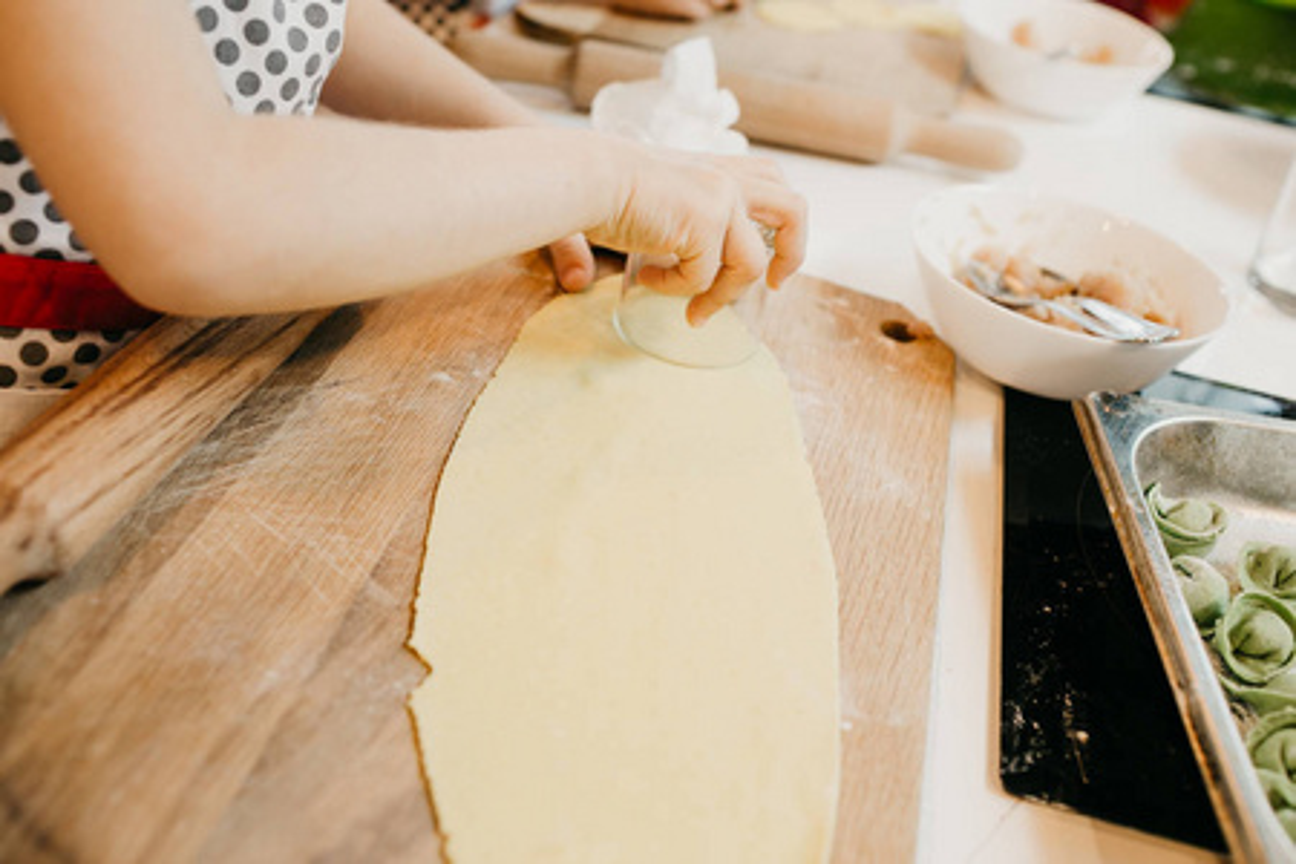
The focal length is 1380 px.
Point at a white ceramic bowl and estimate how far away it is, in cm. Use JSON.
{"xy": [1064, 254], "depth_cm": 77.3}
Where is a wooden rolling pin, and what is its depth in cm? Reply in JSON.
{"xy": [758, 105], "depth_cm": 87.1}
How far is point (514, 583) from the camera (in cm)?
56.4
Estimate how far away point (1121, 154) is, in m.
0.972
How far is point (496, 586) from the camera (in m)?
0.561
